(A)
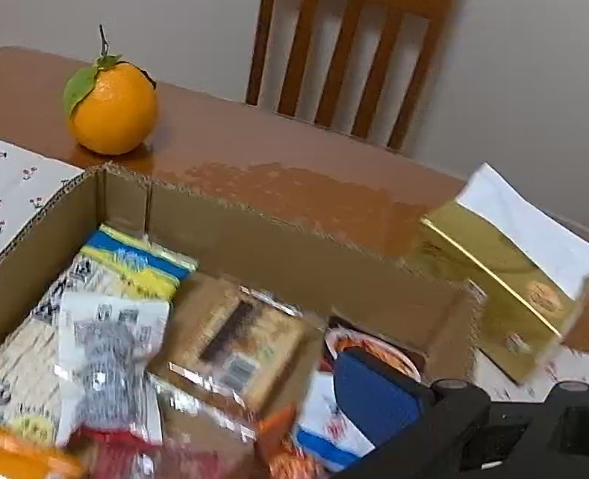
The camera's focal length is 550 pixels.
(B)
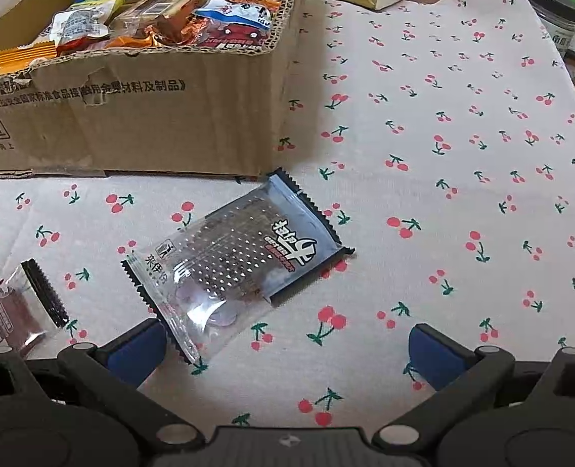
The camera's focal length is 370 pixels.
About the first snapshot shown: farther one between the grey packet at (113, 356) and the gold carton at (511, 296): The gold carton.
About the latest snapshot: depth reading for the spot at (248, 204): 184 mm.
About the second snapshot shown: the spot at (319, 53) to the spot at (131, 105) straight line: 175 mm.
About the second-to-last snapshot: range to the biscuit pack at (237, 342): 306 mm.
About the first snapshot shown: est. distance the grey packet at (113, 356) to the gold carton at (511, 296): 253 mm.
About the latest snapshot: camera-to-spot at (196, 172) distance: 190 mm.
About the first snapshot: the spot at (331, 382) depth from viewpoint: 307 mm.
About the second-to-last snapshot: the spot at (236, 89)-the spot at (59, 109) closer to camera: The spot at (59, 109).
